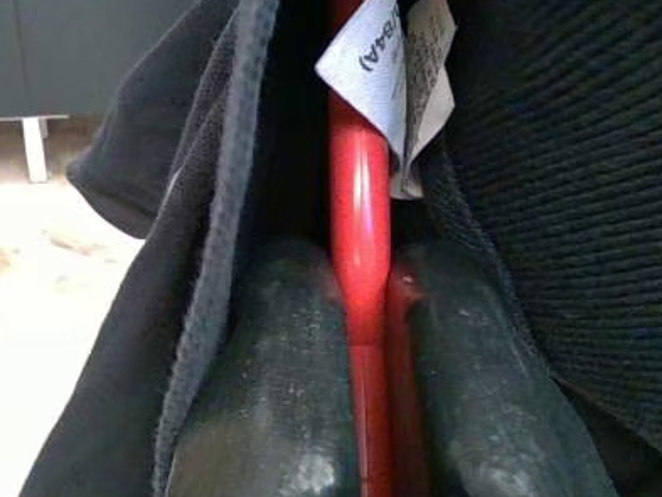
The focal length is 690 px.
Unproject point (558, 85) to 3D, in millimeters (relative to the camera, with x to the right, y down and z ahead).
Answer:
(27, -19, 79)

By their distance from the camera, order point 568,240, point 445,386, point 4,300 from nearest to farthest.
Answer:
point 445,386
point 568,240
point 4,300

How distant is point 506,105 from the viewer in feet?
0.280

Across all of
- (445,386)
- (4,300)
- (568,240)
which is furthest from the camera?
(4,300)

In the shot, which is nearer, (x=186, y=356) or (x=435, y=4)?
(x=186, y=356)

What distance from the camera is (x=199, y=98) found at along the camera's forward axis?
9.8 centimetres

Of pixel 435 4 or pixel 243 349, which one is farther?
pixel 435 4

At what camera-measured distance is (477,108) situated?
3.49 inches

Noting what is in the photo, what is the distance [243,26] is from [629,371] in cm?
6.3

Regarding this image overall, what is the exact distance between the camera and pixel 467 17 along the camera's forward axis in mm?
87

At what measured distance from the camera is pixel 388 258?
0.090m

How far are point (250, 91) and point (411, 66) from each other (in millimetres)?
35

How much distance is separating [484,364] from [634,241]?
0.095ft

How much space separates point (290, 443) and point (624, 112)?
0.051 metres

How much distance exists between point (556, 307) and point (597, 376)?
10 millimetres

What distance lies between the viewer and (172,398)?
0.220 feet

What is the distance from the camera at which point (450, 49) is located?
0.089 meters

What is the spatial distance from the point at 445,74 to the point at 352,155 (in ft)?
0.053

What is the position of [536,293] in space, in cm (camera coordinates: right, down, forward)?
(2.7, 0.6, 9.1)

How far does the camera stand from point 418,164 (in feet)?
0.314

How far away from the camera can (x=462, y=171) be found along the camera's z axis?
9.3cm

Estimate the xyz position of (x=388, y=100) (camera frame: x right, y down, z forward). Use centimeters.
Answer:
(0.8, -2.0, 9.0)

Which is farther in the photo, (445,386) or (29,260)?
(29,260)
